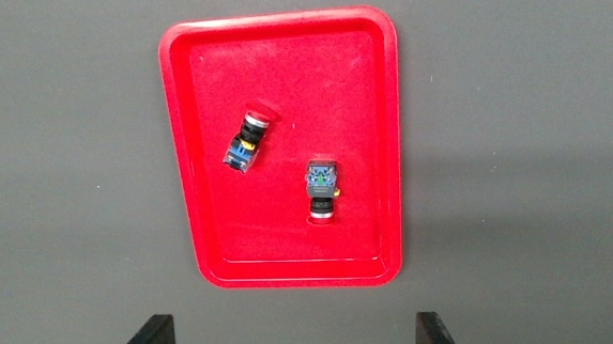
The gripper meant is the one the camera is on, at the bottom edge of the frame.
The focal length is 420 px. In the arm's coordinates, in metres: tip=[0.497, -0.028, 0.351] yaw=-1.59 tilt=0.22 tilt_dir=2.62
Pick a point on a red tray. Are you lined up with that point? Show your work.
Red tray: at (321, 67)
Going straight down, the gripper lands at: (345, 153)
Error right in the picture ≈ -0.027 m
Error up in the picture ≈ 0.102 m
Picture right, in the arm's axes = (cos(yaw), sin(yaw)) = (cos(-1.59), sin(-1.59)) = (-0.019, -1.000)
Picture up, in the arm's axes = (-sin(yaw), cos(yaw)) = (1.000, -0.019)
Move = error right × picture right + error up × picture up = -0.027 × (-0.019, -1.000) + 0.102 × (1.000, -0.019) = (0.103, 0.025) m
New position = tip + move = (0.497, -0.028) + (0.103, 0.025) = (0.600, -0.003) m
Length of the move = √(0.103² + 0.025²) = 0.106 m
Lined up (within 0.02 m)? 0.106 ≥ 0.02, so no
